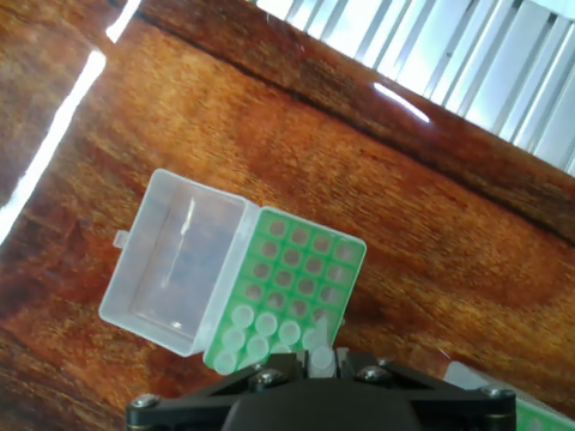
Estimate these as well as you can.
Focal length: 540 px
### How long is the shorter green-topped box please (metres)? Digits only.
0.186

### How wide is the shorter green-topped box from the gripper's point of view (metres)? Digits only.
0.117

